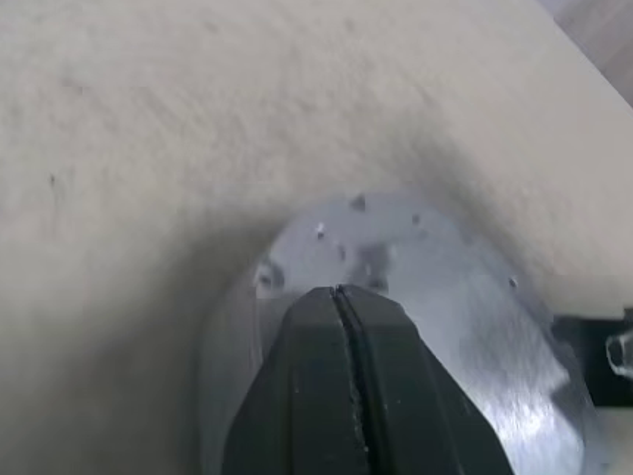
pixel (128, 283) range from camera: 13.2 cm.
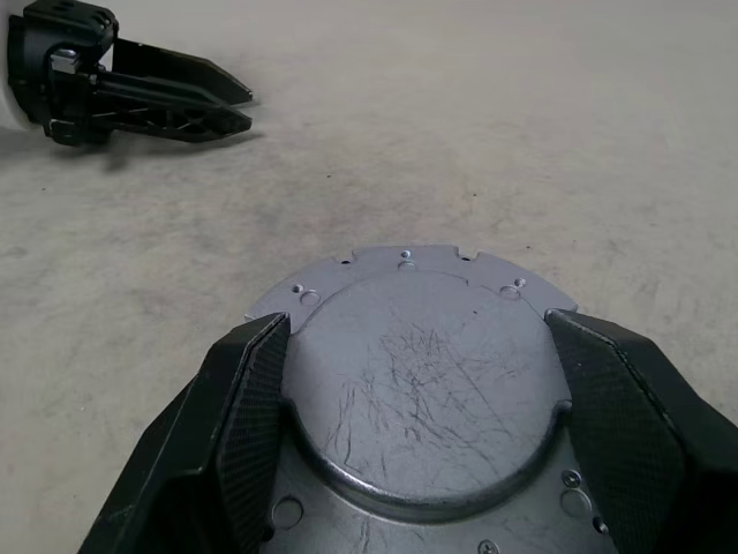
pixel (401, 371) range from camera: 9.6 cm.
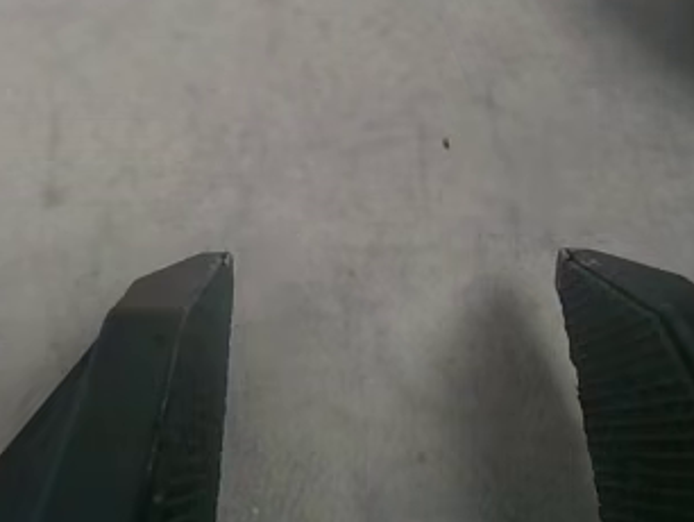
pixel (665, 318) range from camera: 8.3 cm.
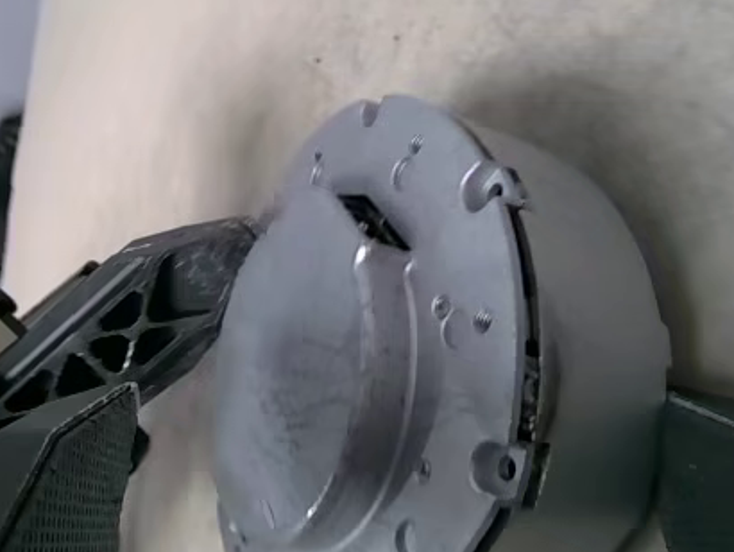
pixel (539, 108) range from camera: 12.5 cm.
